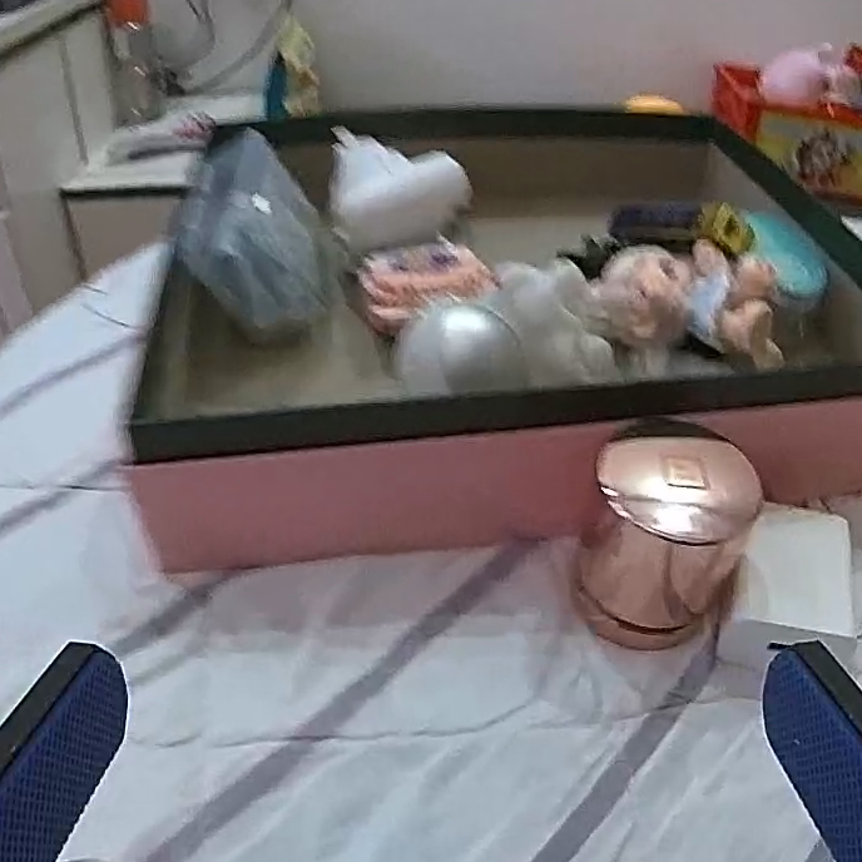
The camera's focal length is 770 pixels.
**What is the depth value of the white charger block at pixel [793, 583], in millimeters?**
206 millimeters

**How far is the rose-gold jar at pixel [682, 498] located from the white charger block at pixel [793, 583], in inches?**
2.0 inches

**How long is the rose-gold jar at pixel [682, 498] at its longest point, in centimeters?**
6.5 centimeters

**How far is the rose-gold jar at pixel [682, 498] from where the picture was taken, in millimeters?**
194 millimeters

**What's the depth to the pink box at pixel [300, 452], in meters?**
0.206 meters

